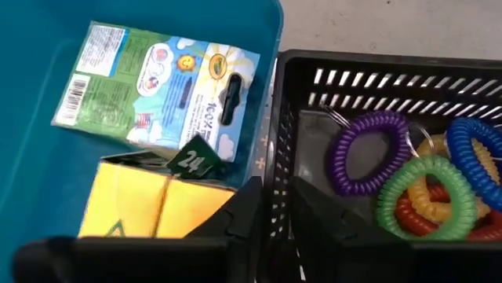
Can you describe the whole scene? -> Two containers sit side by side: a blue-teal bin holding a green and blue box and a yellow and green box, and a black slotted basket holding colourful spiral coils. The dark, blurry jaws of a gripper reach in from the bottom edge.
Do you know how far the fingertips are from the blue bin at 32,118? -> About 18.3 centimetres.
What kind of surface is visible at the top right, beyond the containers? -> It is a plain, light greyish surface.
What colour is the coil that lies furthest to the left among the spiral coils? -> The leftmost coil is purple.
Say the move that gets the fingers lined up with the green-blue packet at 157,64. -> Go 6.7 centimetres to the left and 4.6 centimetres up.
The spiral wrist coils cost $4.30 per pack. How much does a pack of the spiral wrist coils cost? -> A pack costs $4.30.
